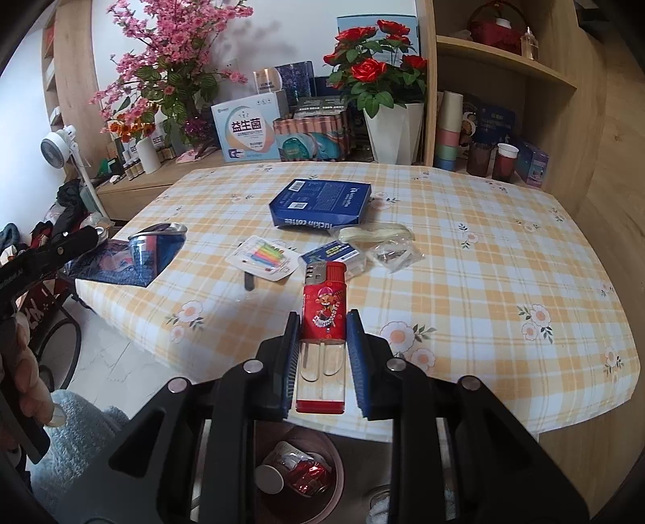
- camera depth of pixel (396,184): 514 millimetres
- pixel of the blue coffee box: (321,201)
